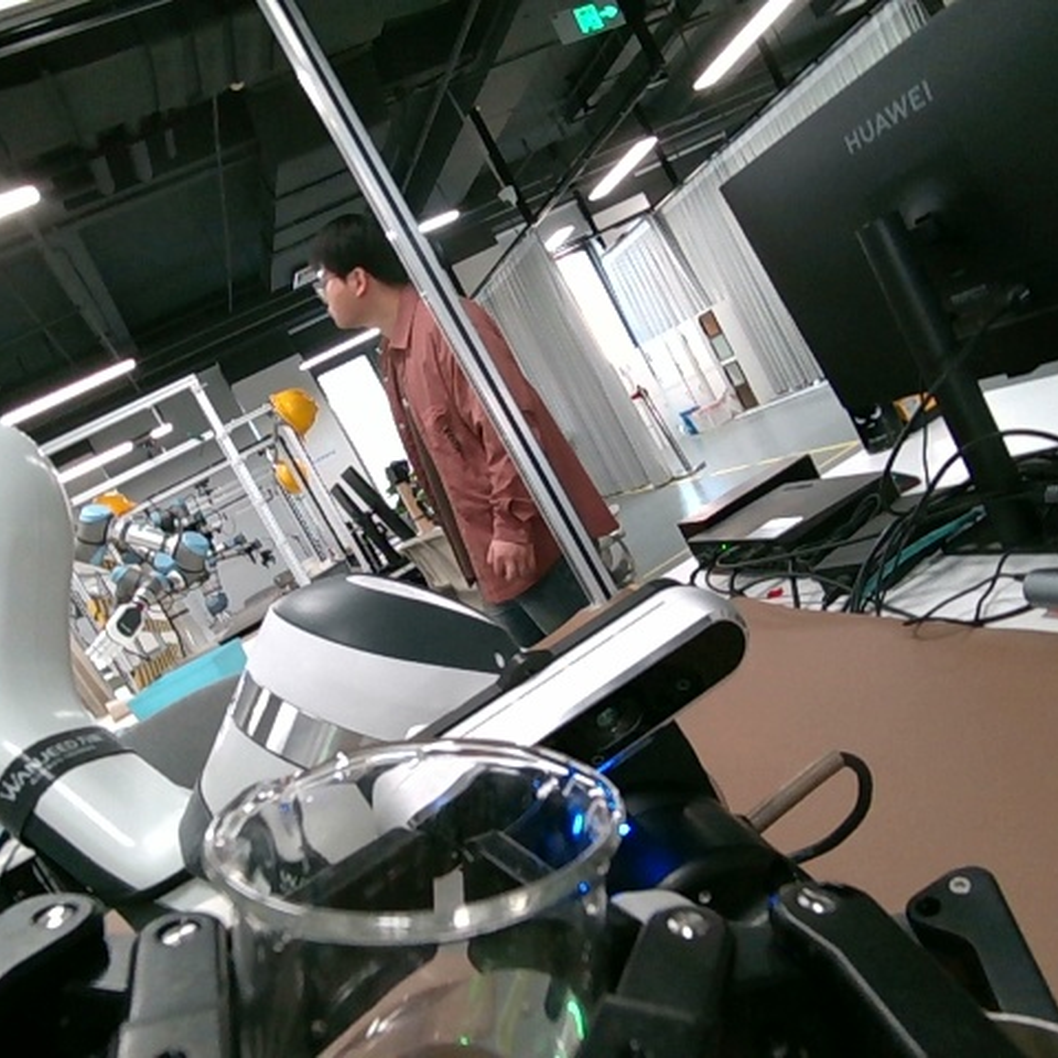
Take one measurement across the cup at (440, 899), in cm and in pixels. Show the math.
Physical span ≈ 4.6 cm
Edges: (232, 899), (605, 899)
Span in the image = 605 − 232 = 373 px
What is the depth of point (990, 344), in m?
0.81
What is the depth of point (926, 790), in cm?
51.4
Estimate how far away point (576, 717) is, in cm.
20.5
